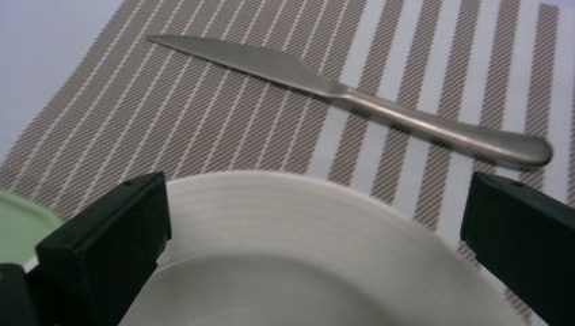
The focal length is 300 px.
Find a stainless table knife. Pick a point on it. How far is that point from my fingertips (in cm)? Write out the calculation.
Where the fingertips would meet: pixel (310, 185), depth ≈ 11.2 cm
Stainless table knife: pixel (353, 93), depth ≈ 15.9 cm
Ahead = object depth − fingertip depth = 15.9 − 11.2 = 4.7 cm
Right of the fingertips ≈ 2.7 cm
Down from the fingertips ≈ -4.6 cm
Straight-line distance = √(ahead² + right² + down²) = √(4.7² + 2.7² + (-4.6)²) = 7.1 cm
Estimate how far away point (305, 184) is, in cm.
11.3
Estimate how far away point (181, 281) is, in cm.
11.4
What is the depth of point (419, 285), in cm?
10.4
